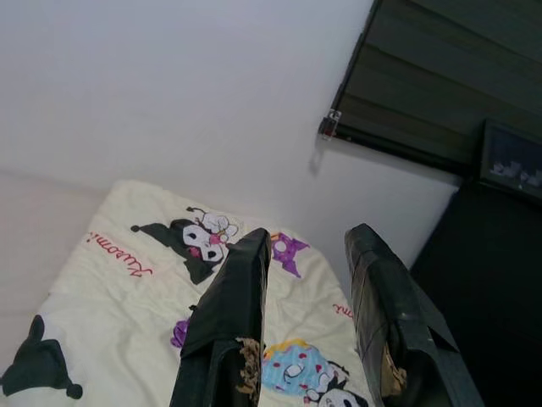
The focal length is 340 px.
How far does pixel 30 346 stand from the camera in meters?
0.444

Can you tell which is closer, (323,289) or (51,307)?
(51,307)

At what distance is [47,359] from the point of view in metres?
0.426

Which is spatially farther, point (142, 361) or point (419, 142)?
point (419, 142)

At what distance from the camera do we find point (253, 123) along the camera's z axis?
904mm

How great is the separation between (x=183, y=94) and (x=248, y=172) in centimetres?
26.6

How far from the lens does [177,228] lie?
31.03 inches

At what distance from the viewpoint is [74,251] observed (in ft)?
2.095

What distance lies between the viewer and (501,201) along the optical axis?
3.113 ft

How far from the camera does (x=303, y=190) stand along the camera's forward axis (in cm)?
101.0

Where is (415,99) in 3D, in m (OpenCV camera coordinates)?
(0.393, -0.267, 0.924)

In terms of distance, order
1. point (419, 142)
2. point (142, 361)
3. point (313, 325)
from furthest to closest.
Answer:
point (419, 142) → point (313, 325) → point (142, 361)

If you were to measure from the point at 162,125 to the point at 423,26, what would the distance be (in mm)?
702

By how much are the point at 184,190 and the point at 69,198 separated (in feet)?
0.912

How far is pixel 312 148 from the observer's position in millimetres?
962

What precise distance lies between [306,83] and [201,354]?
0.890 m

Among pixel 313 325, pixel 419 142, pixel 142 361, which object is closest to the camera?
pixel 142 361

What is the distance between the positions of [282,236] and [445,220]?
1.925 ft

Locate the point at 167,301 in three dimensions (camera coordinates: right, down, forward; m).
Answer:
(-0.183, 0.183, 0.604)

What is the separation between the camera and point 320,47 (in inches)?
33.74

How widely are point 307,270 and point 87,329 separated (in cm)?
50.0

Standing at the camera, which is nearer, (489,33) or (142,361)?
(142,361)

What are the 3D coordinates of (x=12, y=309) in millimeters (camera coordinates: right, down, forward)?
(-399, 173, 525)
